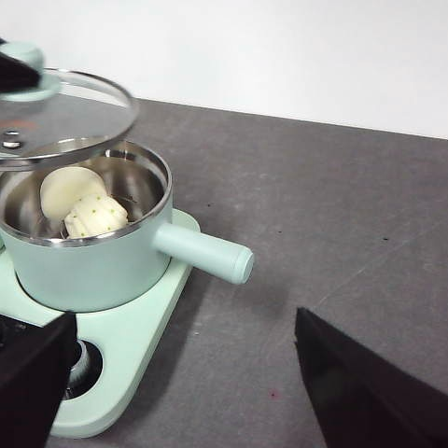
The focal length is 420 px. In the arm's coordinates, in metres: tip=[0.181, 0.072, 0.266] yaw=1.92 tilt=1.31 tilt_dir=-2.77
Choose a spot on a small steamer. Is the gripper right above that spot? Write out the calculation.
Small steamer: pixel (89, 251)
Where the gripper would land: below the picture
Gap right in the picture: about -0.083 m
Gap up in the picture: about 0.166 m
Picture right, in the arm's axes = (cos(yaw), sin(yaw)) = (cos(1.92), sin(1.92)) = (-0.342, 0.940)
Picture up, in the arm's axes = (-sin(yaw), cos(yaw)) = (-0.940, -0.342)
Move = gap right * picture right + gap up * picture up = -0.083 * (-0.342, 0.940) + 0.166 * (-0.940, -0.342) = (-0.128, -0.135) m
Goal = tip + move = (0.181, 0.072) + (-0.128, -0.135) = (0.053, -0.063) m
Length of the move = sqrt((-0.128)^2 + (-0.135)^2) = 0.186 m
Lined up (within 0.02 m)? 0.186 >= 0.02, so no
